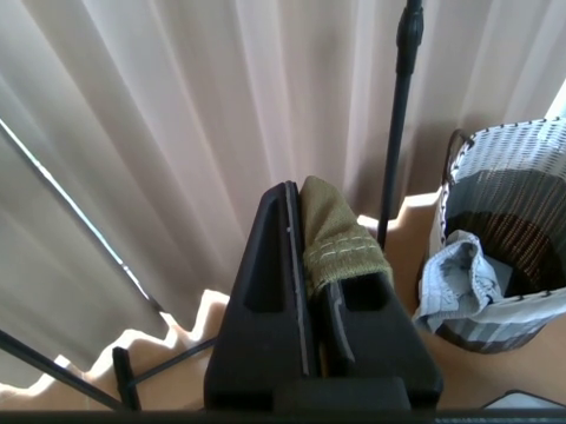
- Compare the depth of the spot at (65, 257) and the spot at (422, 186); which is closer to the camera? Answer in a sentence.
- The spot at (65, 257) is in front.
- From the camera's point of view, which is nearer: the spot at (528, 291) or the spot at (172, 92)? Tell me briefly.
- Should be the spot at (172, 92).
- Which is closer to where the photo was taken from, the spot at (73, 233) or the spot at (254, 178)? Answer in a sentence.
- The spot at (73, 233) is nearer the lens.
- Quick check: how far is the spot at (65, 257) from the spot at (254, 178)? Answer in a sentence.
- I'd say 43.8 centimeters.
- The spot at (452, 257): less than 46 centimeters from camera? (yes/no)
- No.
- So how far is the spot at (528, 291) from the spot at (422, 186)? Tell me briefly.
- approx 42.0 centimeters
